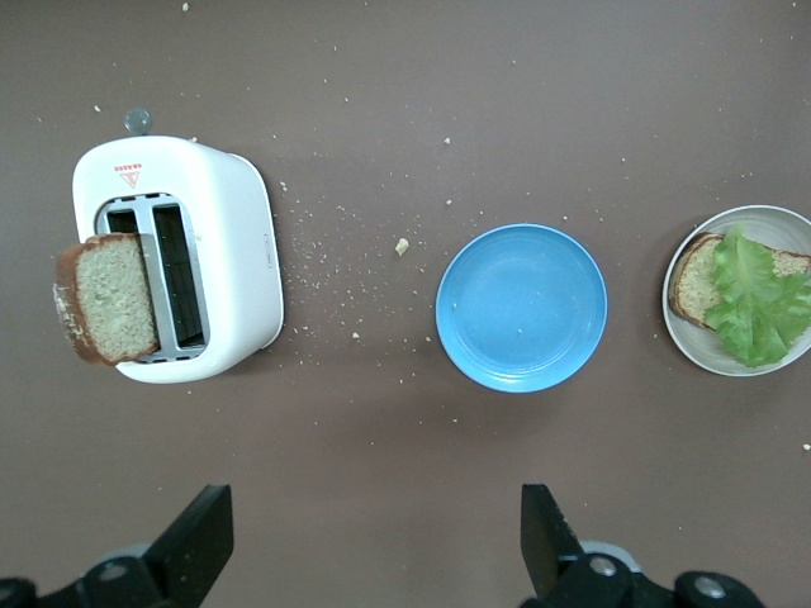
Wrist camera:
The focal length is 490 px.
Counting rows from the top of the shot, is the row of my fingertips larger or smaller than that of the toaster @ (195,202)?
Larger.

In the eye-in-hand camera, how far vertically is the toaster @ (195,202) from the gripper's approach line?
Up: 5.2 inches.

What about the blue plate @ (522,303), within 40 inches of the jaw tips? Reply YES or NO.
YES.

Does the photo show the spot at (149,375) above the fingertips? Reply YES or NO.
YES.

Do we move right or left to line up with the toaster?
Left.

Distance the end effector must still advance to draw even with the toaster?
10.6 inches.

